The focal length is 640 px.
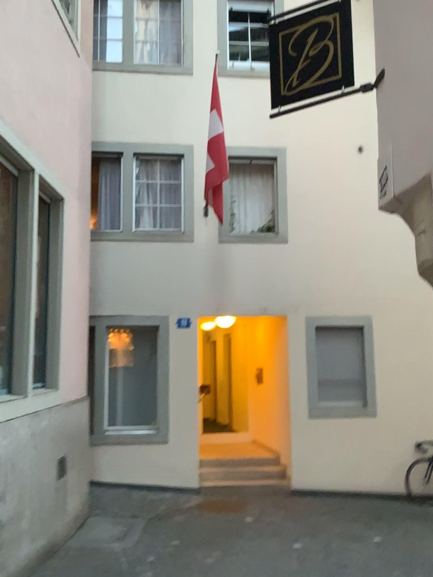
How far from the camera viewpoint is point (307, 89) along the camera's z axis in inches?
135

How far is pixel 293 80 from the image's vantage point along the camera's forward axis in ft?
11.4

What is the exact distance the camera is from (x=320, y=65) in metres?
3.39

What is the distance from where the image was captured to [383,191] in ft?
9.74

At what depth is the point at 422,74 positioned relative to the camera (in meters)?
2.50

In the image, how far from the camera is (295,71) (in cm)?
348
